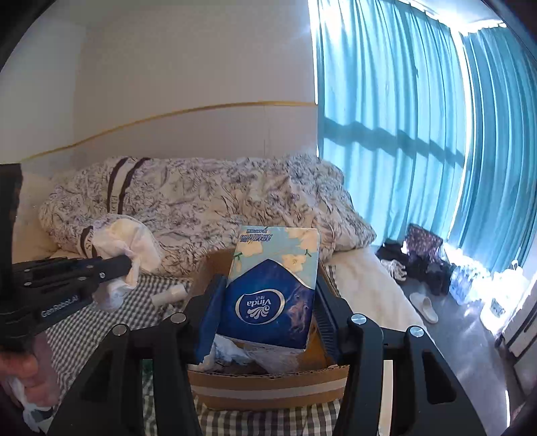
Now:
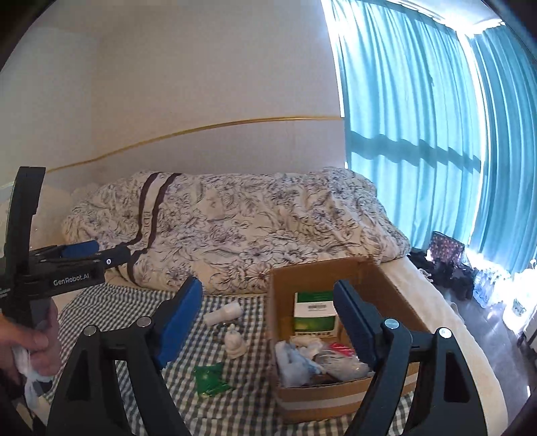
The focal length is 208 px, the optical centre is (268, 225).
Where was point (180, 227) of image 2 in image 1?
[143, 210]
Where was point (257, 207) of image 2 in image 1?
[214, 191]
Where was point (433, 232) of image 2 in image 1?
[410, 224]
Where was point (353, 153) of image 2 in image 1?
[326, 140]
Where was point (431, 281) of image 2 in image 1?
[405, 273]
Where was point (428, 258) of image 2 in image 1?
[403, 250]
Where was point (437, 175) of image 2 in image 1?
[416, 166]
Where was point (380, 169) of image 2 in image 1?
[354, 157]
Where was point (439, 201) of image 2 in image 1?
[417, 193]
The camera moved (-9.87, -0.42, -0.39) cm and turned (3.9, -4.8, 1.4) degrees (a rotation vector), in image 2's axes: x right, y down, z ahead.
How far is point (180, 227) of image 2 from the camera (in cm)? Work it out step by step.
Same point in image 1: (143, 210)
Lens distortion: too large to triangulate
Depth by eye ≈ 82.4 cm
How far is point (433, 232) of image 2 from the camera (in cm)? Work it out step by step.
Same point in image 1: (410, 224)
Lens distortion: too large to triangulate
Depth by eye ≈ 143.5 cm
